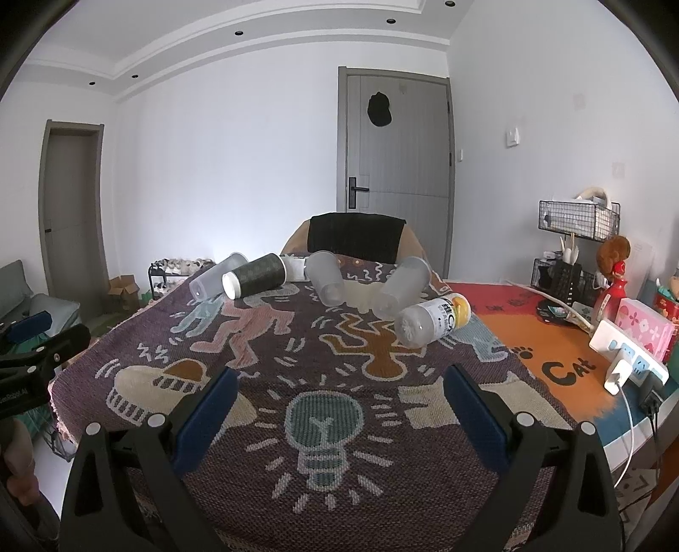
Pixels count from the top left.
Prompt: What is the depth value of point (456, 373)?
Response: 10 centimetres

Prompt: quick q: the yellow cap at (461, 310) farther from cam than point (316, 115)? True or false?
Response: false

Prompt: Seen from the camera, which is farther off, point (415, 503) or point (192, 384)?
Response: point (192, 384)

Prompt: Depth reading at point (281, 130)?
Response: 167 centimetres

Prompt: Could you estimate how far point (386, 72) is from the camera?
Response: 147 centimetres

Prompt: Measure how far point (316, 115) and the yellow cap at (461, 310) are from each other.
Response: 187 centimetres

